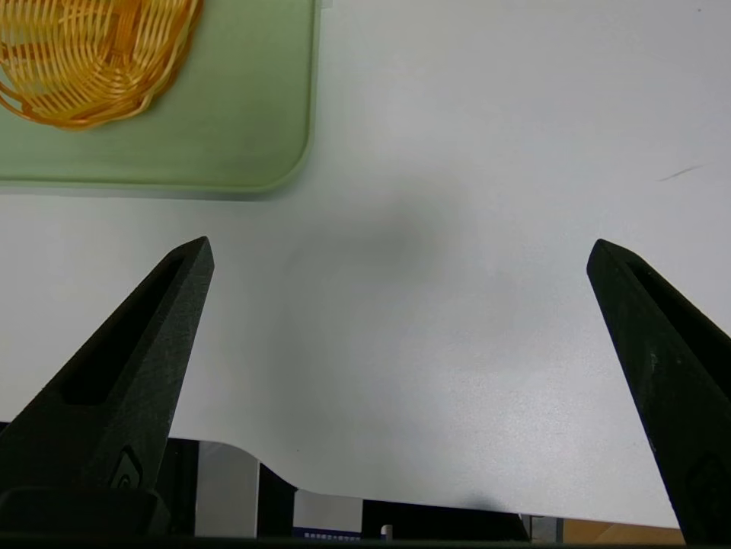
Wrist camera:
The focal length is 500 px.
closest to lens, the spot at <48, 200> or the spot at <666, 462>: the spot at <666, 462>
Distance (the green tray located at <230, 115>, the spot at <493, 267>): 6.9 in
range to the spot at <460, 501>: 10.8 in
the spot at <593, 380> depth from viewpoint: 10.5 in
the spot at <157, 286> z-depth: 3.9 in
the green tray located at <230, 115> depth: 11.3 in
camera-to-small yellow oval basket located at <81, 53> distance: 10.9 in
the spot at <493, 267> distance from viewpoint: 10.8 in
